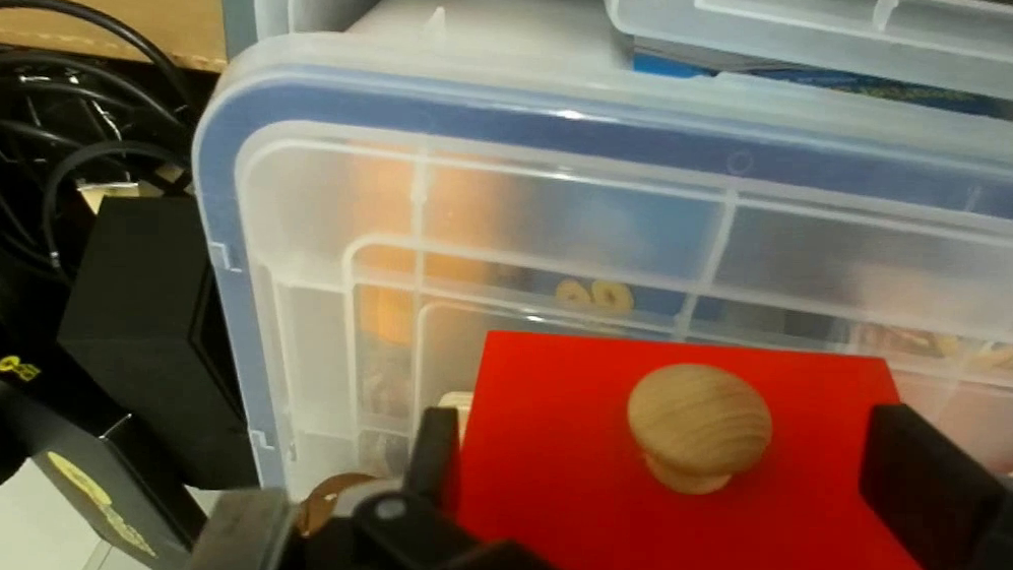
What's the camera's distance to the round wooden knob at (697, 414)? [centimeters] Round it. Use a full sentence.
From the lens, the round wooden knob at (697, 414) is about 17 cm away.
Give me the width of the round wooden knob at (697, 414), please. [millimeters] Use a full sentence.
From the image, the width of the round wooden knob at (697, 414) is estimated at 31 mm.
